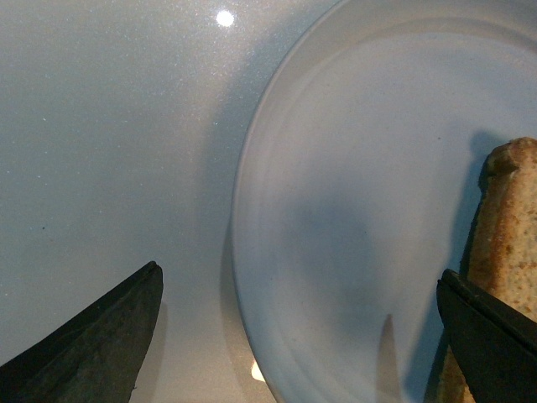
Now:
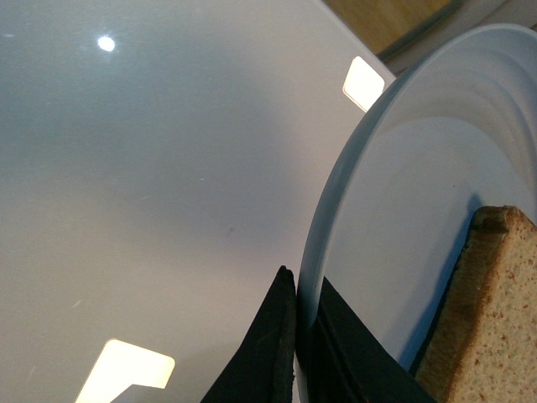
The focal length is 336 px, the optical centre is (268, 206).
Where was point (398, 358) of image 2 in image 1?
moved
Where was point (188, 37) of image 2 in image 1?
out of view
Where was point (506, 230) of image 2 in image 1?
moved
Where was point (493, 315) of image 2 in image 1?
moved
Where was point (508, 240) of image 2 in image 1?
moved
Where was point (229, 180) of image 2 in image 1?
out of view
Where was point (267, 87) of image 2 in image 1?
out of view
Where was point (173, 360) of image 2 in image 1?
out of view
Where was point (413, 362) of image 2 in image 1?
moved
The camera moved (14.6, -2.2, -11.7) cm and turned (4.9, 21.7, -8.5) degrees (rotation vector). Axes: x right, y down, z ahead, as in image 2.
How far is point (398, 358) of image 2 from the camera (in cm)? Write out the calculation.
In image 1: it moved, so can't triangulate
Estimated depth ≈ 13.2 cm
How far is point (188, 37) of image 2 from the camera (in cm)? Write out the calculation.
In image 1: out of view, so can't triangulate
Estimated depth ≈ 34.5 cm
